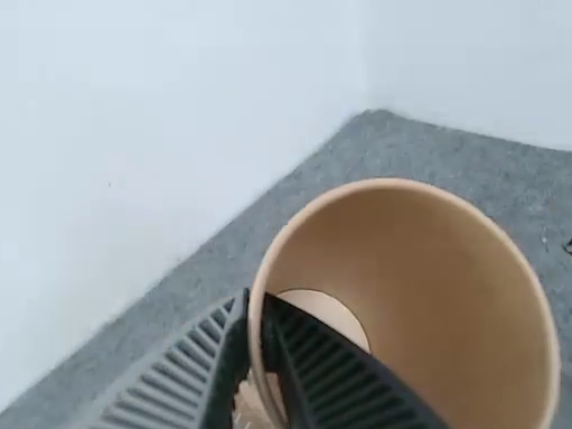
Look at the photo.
Measured from the camera, the closer of the surface at (114,178) and the paper cup at (433,327) is the paper cup at (433,327).
The distance between the camera and the surface at (562,40) comes out to 57.0 cm.
The camera depth at the surface at (341,5) is 72.1 cm.
Comparing how far the surface at (208,355) and the surface at (105,215) are from the camera, the farther is the surface at (105,215).
Between the surface at (112,59) and the surface at (421,62), the lens is nearest to the surface at (112,59).
The surface at (562,40) lies at a distance from the paper cup at (433,327) of about 52.8 cm.
